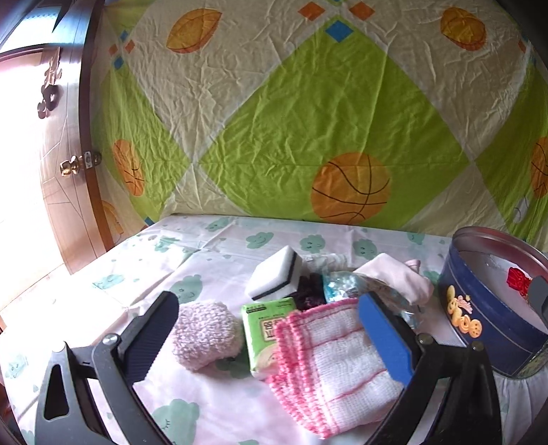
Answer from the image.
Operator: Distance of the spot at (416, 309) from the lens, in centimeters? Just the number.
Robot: 17.4
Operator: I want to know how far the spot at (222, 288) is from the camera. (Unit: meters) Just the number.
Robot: 0.265
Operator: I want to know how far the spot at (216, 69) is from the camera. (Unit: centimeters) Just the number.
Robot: 32.9
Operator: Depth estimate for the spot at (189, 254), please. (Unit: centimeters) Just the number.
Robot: 34.1
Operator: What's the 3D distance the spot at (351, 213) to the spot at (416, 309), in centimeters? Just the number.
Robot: 24.5
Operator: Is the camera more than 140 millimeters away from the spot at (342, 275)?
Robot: yes
